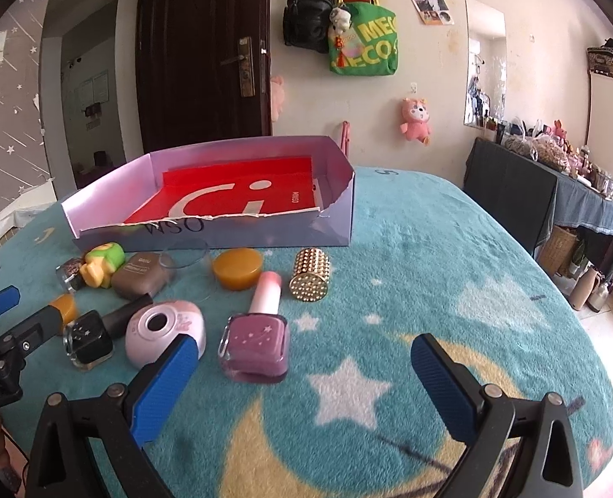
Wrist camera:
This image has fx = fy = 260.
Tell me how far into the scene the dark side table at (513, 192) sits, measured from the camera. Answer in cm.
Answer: 87 centimeters.
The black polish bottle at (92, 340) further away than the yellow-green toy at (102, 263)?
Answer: No.
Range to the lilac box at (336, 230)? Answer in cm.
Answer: 22 centimeters.
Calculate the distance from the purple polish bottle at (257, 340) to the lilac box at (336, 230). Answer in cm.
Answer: 12 centimeters.
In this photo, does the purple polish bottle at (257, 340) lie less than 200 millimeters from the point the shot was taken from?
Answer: Yes.
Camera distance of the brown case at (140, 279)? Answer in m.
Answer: 0.16 meters.
